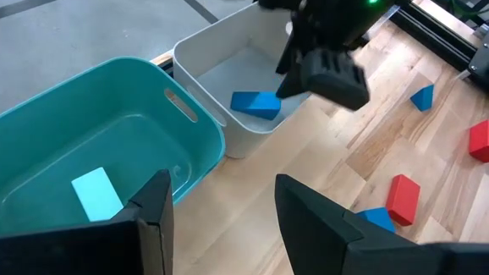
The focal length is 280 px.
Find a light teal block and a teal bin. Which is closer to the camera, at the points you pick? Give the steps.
Light teal block: at (96, 194), depth: about 24.4 cm
Teal bin: at (194, 146), depth: about 30.2 cm
Comparison: 24.4 < 30.2
Closer to the camera: light teal block
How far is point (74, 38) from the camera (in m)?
1.431
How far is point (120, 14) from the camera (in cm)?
158.8
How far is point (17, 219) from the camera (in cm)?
24.9
